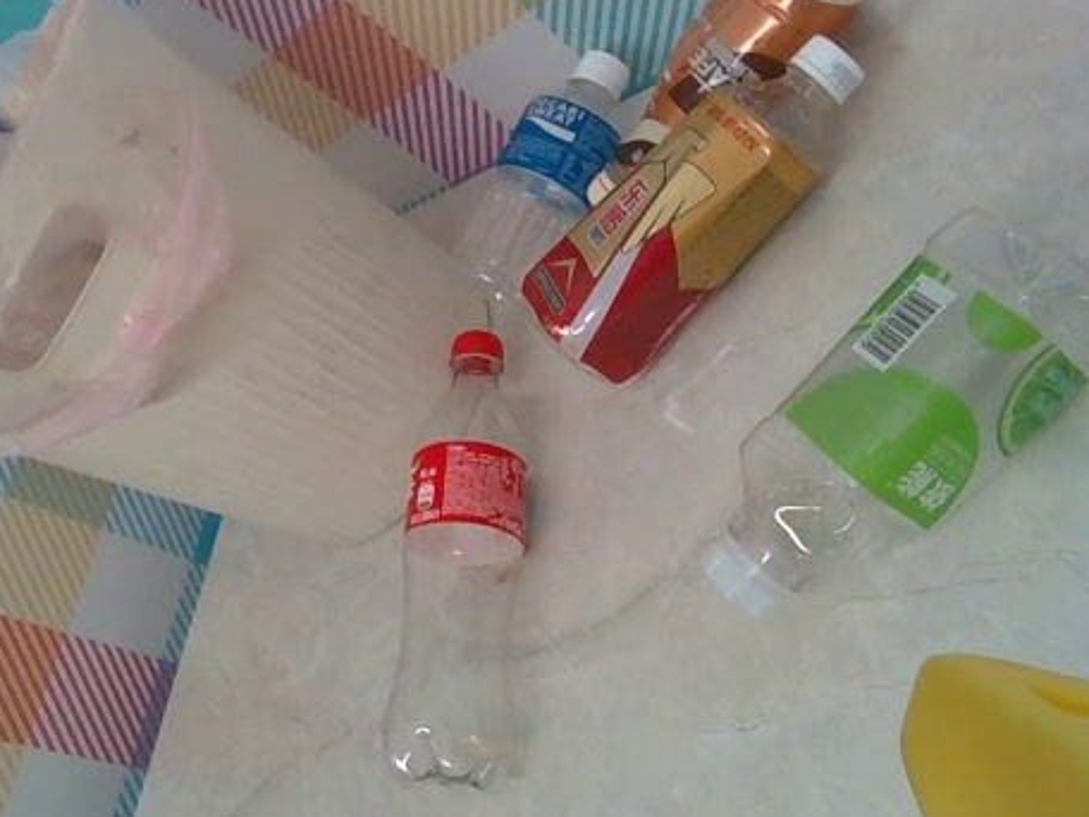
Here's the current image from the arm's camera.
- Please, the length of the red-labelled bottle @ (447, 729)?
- 23.9 cm
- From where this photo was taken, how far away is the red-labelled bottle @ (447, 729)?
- 42.9 cm
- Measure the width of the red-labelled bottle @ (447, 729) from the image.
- 5.9 cm
